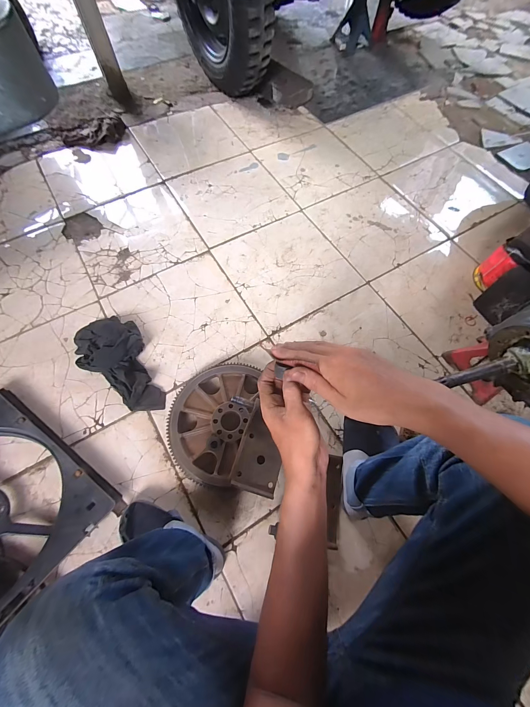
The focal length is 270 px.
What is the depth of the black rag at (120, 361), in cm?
78.2
